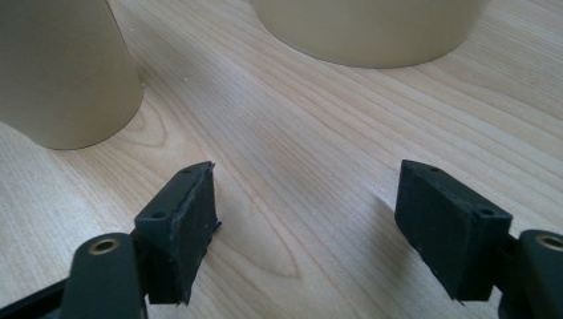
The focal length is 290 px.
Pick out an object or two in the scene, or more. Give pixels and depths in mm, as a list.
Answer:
- cup [63, 73]: 95 mm

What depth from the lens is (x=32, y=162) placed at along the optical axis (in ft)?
0.386

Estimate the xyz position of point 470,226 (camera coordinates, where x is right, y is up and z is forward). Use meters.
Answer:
(0.041, -0.014, 0.062)

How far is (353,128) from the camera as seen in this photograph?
0.126 metres

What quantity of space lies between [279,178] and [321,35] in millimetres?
74

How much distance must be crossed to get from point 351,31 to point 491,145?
0.078 meters

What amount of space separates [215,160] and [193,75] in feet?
0.170

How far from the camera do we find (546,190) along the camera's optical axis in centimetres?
11.1

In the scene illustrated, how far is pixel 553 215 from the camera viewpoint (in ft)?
0.348

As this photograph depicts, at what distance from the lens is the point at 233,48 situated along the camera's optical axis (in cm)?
15.3

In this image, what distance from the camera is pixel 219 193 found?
0.111 metres

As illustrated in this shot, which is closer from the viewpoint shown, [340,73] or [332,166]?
[332,166]

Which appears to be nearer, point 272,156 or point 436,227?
point 436,227

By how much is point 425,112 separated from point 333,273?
84 mm

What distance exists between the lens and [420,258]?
0.099m

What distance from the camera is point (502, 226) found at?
6.1 cm

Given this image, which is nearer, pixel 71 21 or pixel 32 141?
pixel 71 21

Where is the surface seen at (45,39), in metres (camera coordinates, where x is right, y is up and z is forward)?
(-0.070, 0.036, 0.085)
